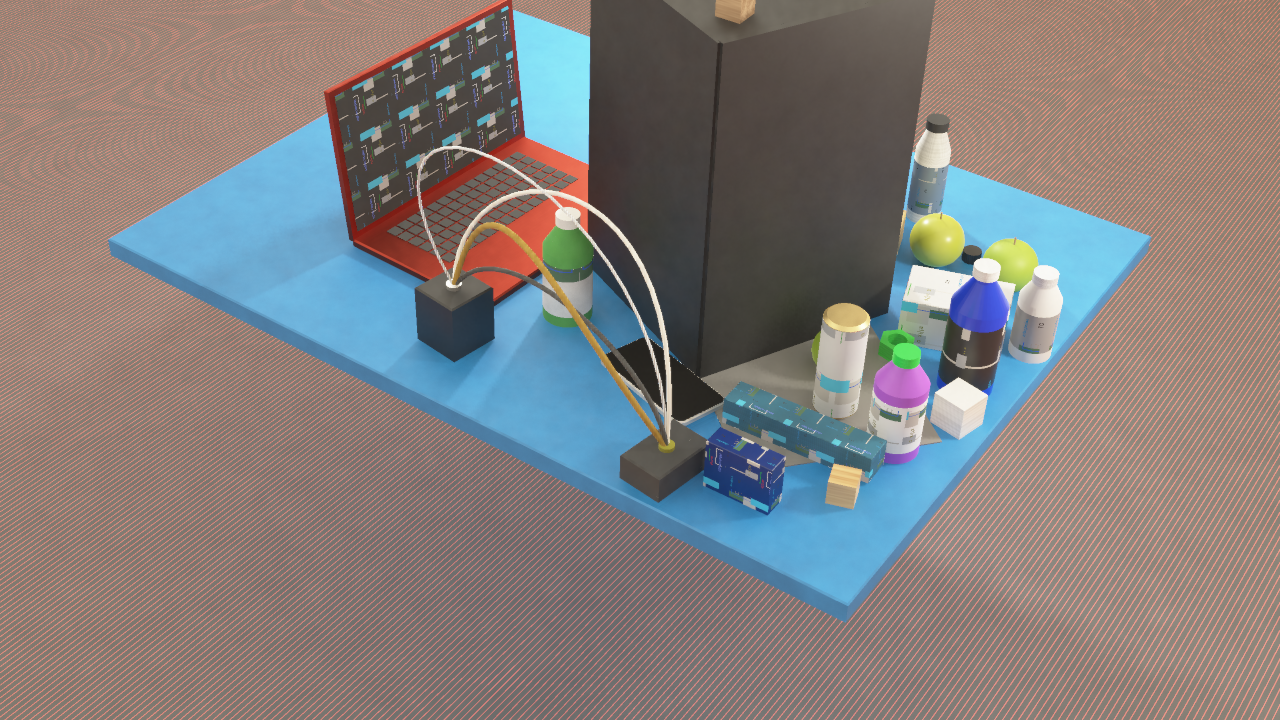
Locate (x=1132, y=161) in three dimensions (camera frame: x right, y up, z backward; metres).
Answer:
(1.082, 0.436, -3.683)

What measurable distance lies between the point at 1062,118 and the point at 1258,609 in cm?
152.5

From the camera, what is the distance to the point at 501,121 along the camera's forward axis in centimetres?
235.1

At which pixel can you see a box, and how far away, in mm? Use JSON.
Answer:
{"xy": [803, 430], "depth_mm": 1871}

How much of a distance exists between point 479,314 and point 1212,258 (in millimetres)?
1946

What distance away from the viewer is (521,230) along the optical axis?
2214 mm

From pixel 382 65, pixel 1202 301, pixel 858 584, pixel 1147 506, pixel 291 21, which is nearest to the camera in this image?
pixel 858 584

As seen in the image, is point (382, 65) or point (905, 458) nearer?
point (905, 458)

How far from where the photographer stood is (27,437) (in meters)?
2.852

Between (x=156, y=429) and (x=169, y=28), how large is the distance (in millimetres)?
1503

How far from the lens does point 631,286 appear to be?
207.9cm

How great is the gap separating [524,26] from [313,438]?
2.586ft

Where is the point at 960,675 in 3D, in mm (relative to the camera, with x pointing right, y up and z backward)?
(478, -470, -2498)

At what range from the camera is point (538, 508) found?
9.033 feet

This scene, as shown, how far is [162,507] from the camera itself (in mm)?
2727

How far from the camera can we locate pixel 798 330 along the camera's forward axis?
2.041 meters

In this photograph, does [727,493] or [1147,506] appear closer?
[727,493]

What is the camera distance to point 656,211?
6.428 feet
